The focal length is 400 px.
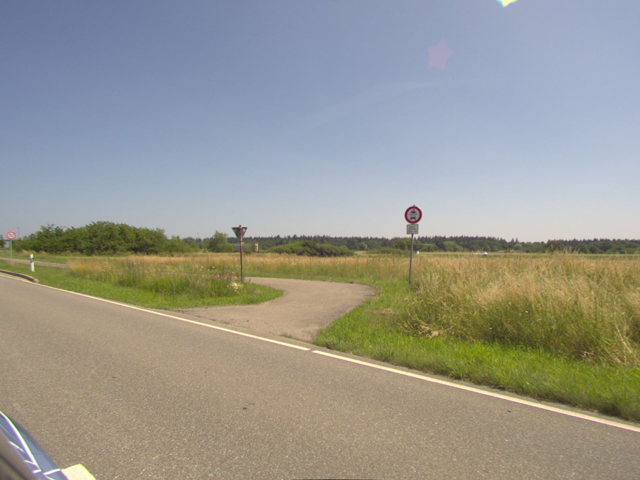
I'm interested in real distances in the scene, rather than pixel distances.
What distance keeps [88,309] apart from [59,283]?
30.3 feet

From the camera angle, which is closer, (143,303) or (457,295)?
(457,295)

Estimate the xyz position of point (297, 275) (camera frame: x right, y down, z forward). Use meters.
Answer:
(-1.18, 1.85, 21.85)

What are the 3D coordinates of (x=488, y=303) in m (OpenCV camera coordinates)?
(2.91, 1.06, 6.78)

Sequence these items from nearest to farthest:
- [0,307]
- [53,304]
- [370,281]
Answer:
[0,307] → [53,304] → [370,281]

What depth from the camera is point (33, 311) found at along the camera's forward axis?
998 cm

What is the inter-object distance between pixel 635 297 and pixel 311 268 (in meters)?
15.7

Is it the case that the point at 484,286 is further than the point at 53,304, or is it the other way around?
the point at 53,304

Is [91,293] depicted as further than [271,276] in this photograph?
No

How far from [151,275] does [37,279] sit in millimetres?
7482

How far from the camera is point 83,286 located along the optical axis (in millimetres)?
17030

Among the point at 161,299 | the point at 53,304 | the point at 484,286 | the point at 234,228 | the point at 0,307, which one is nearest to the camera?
the point at 484,286

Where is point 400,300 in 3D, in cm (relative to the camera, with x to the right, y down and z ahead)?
(236, 171, 1163)

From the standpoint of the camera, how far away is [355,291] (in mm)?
14836

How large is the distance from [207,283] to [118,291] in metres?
4.36

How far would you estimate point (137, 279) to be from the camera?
15992mm

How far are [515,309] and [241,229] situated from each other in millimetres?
9844

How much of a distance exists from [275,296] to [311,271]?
8507mm

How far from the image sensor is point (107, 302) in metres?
12.0

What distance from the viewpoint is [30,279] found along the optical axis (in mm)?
19738

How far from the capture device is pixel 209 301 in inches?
491

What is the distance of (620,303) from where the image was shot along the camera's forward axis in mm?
7145

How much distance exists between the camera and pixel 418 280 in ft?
49.9
